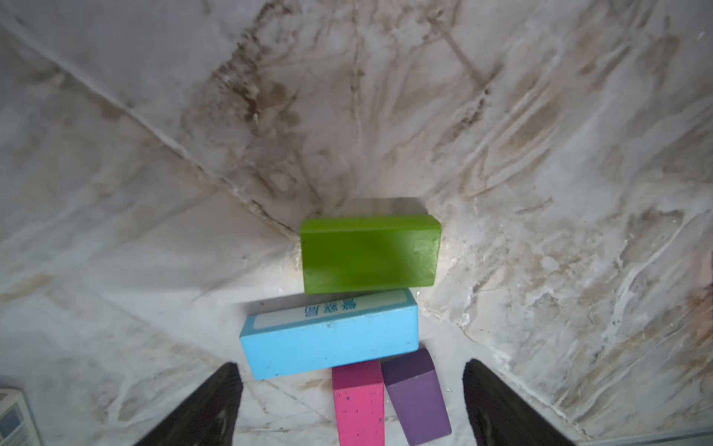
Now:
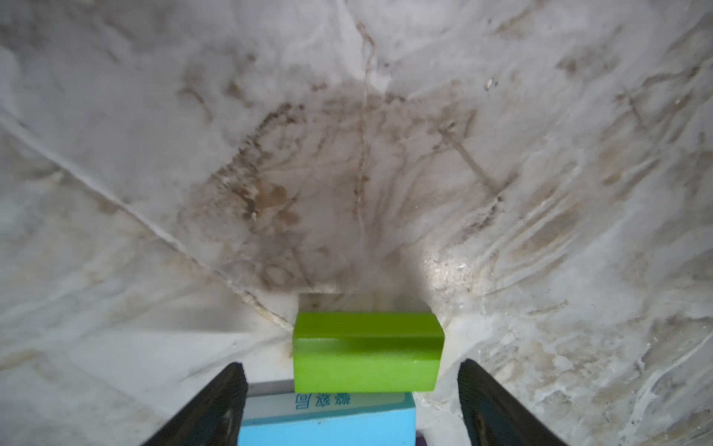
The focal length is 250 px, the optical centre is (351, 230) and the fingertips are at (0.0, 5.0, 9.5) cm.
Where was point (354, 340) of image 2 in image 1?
[359, 234]
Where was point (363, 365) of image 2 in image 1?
[367, 260]
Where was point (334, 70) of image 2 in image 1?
out of view
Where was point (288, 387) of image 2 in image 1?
[297, 301]
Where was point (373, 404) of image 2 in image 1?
[377, 306]
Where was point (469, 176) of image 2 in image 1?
[458, 68]
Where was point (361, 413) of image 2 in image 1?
[367, 313]
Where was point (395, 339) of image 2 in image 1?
[396, 231]
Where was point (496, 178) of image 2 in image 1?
[482, 70]
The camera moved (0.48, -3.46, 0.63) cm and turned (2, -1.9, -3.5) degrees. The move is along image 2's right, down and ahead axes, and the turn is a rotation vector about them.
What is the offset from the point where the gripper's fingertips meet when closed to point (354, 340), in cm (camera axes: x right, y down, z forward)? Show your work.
Match in image 1: (359, 234)
Lens distortion: small
With the camera's turn undone = (359, 234) rotated by (-2, 1.9, 3.5) degrees = (367, 243)
Disparity in y = 243 - 340 = -97 px
Pixels from centre = 243 - 230 = 13 px
Depth = (focal length · move down - pixels from centre · move ahead) / disparity = (250 · (-3.46) - 13 · 0.63) / (-97) = (-865 - 8.19) / (-97) = -873.19 / (-97) = 9.0 cm
Right of the camera ≈ 0.1 cm
Down from the camera ≈ 3.7 cm
Offset = (right, down, depth) - fingertips = (0.1, 3.7, 9.0) - (0.0, 5.0, 9.5) = (0.1, -1.3, -0.5) cm
Between the fingers? maybe
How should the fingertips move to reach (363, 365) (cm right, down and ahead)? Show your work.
Match in image 1: (367, 260)
Lens distortion: small
With the camera's turn undone = (367, 260) rotated by (-2, 1.9, 3.5) degrees = (373, 270)
Disparity in y = 270 - 365 = -95 px
Pixels from centre = 270 - 230 = 40 px
Depth = (focal length · move down - pixels from centre · move ahead) / disparity = (250 · (-3.46) - 40 · 0.63) / (-95) = (-865 - 25.2) / (-95) = -890.2 / (-95) = 9.4 cm
Right of the camera ≈ 0.4 cm
Down from the camera ≈ 4.7 cm
Offset = (right, down, depth) - fingertips = (0.4, 4.7, 9.4) - (0.0, 5.0, 9.5) = (0.4, -0.3, -0.1) cm
Between the fingers? yes
